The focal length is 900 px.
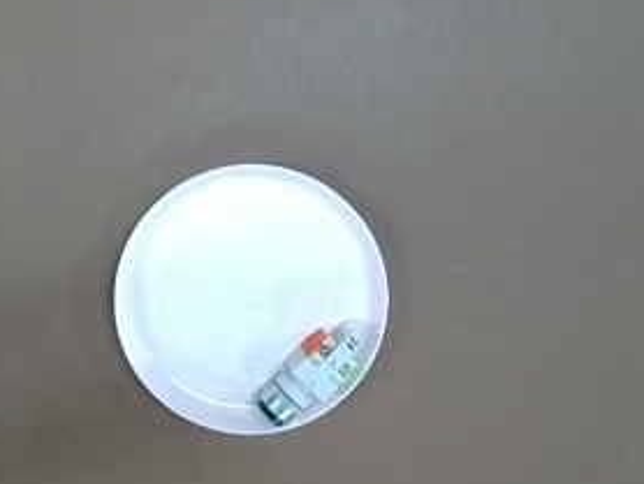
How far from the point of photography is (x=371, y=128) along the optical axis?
0.620m

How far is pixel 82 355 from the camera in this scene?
1.997ft

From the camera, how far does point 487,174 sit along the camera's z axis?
0.634m

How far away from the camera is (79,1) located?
0.585 metres

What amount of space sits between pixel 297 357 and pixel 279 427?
4.9 centimetres

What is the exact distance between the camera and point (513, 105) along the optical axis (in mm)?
632

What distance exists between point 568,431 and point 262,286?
0.787 ft

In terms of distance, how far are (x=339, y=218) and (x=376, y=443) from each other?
0.163 meters

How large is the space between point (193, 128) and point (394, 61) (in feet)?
0.466

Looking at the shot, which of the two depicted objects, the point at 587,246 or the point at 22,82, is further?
the point at 587,246

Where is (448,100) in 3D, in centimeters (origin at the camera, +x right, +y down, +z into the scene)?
(8.2, -9.5, 62.5)

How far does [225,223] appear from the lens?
60.9 centimetres

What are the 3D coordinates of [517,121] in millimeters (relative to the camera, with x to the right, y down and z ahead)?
(129, -81, 634)

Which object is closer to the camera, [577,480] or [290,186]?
[290,186]

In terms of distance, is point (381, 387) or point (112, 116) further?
point (381, 387)

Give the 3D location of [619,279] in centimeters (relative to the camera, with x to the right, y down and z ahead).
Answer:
(20.1, 2.6, 65.4)

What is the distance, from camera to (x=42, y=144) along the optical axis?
591 millimetres

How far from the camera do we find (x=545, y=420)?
658 mm

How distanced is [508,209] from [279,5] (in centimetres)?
20.8

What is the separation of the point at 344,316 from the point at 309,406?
66 millimetres

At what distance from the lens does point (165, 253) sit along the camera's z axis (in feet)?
1.986
